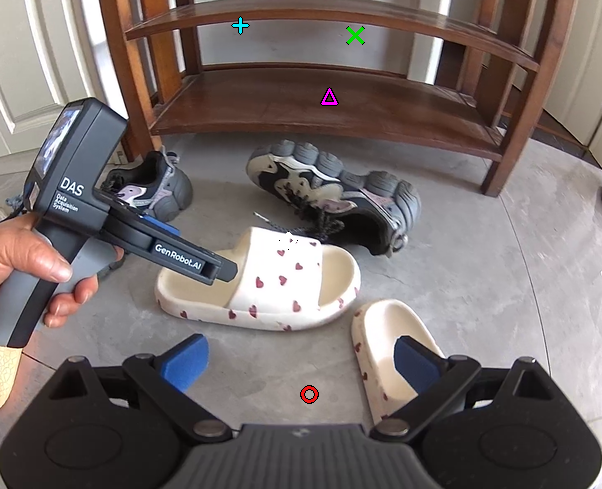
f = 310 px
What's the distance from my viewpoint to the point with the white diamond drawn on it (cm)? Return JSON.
{"value_cm": 35.6}
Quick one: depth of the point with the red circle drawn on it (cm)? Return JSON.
{"value_cm": 31.6}
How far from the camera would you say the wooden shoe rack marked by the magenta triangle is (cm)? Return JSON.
{"value_cm": 54.8}
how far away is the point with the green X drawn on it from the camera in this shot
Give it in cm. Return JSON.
{"value_cm": 65.4}
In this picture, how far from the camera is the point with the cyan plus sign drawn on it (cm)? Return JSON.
{"value_cm": 65.7}
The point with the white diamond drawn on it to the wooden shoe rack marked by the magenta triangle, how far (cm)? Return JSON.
{"value_cm": 34.5}
